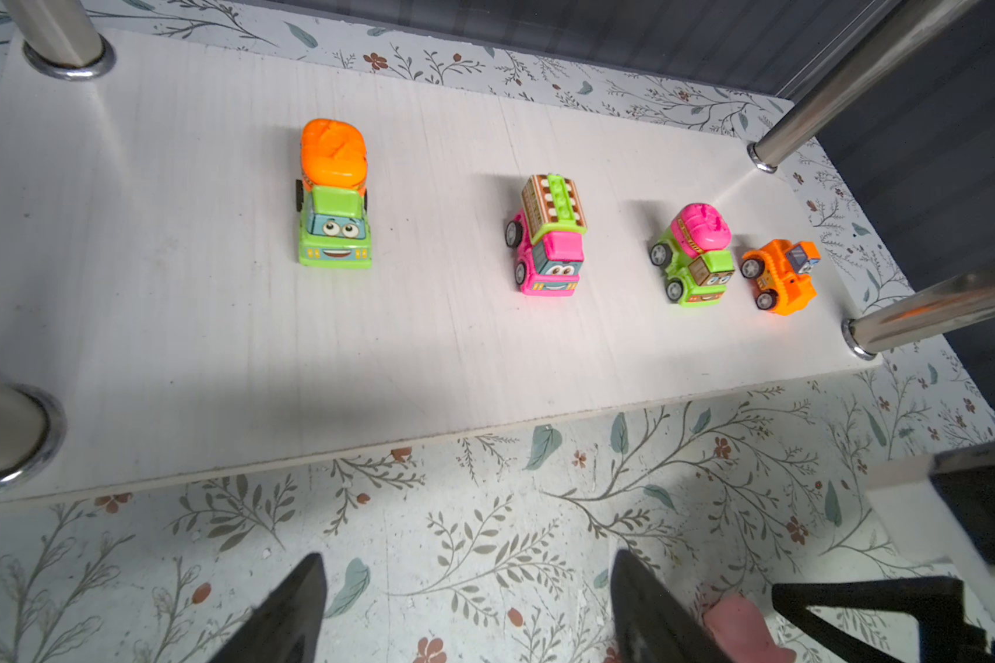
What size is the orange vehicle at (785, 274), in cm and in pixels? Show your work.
Real span ≈ 4.5 cm
Endpoints: (771, 242), (801, 309)
Apparent span = √((801 - 771)² + (309 - 242)²) = 73 px
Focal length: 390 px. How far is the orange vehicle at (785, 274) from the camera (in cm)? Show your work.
Depth = focal length · real span / apparent span = 390 · 4.5 / 73 = 24.0 cm
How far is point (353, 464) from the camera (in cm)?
21.0
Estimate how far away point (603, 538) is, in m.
0.239
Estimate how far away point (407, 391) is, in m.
0.166
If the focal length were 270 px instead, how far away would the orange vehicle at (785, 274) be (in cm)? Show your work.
Depth = focal length · real span / apparent span = 270 · 4.5 / 73 = 16.6 cm
